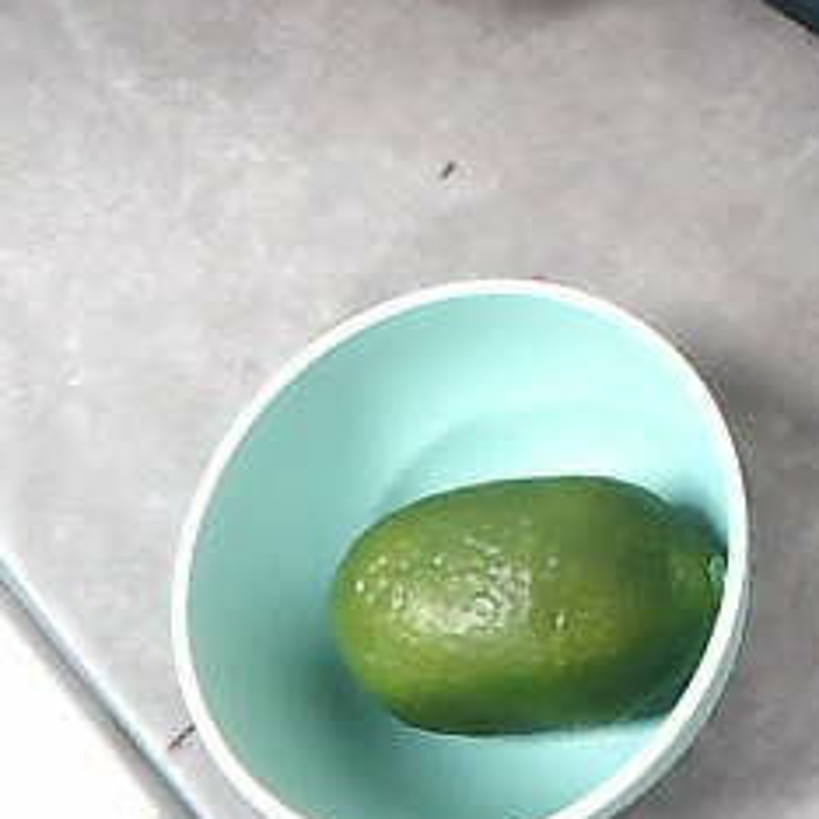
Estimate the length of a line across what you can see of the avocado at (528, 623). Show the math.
Physical size ≈ 5.1 cm
Edge pixels: (521, 482), (534, 734)
Size in pixels = sqrt((534 - 521)^2 + (734 - 482)^2) = 252 px
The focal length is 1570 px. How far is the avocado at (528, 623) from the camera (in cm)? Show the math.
Depth = focal length * physical size / size in pixels = 1570 * 5.1 / 252 = 31.8 cm
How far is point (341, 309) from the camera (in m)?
0.405
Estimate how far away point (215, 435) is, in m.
0.403
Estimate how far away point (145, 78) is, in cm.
45.4
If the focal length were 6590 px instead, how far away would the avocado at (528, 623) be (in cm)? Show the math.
Depth = focal length * physical size / size in pixels = 6590 * 5.1 / 252 = 133.4 cm
